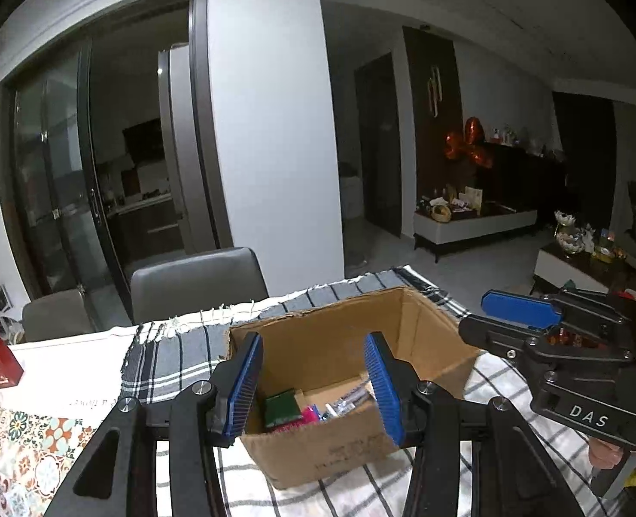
Measured from the camera, pixel (148,314) is 0.57 m away.
The distance from the open cardboard box located at (339,348) to the checked cloth located at (180,361) is 0.31 m.
The depth of the open cardboard box located at (339,348) is 0.34 m.
The distance between the lens and the checked cloth located at (180,361) is 0.43 m.
The extra depth of pixel (378,91) over pixel (202,209) is 1.21 m.
